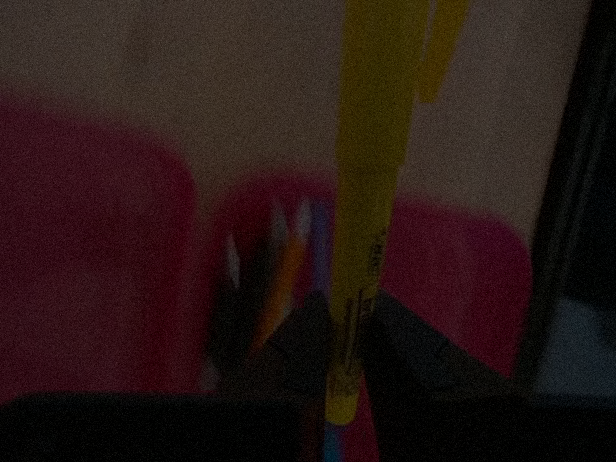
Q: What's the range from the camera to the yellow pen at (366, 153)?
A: 66 millimeters
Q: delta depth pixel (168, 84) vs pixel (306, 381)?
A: 124 millimeters
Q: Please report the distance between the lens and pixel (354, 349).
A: 86 millimeters
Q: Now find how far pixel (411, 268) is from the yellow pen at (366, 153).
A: 174 millimeters
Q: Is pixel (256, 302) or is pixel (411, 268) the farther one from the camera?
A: pixel (411, 268)
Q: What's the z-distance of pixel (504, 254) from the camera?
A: 255 millimeters
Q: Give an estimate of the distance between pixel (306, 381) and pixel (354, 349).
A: 28 millimeters
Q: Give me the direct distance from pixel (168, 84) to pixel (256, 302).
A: 107 millimeters
